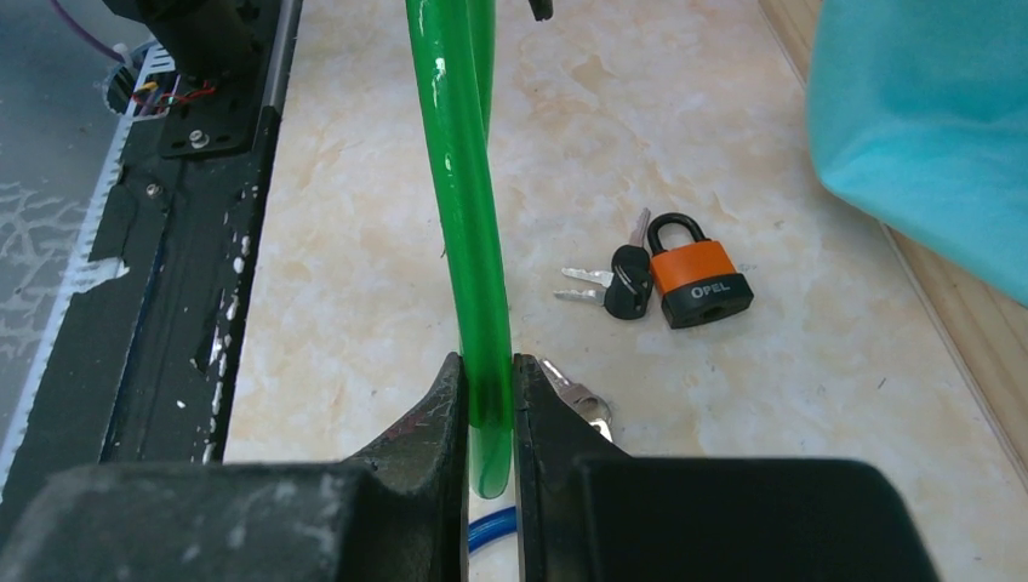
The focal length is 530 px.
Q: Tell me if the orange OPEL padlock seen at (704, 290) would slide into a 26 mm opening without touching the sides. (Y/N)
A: N.
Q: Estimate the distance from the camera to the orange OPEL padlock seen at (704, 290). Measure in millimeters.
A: 280 mm.
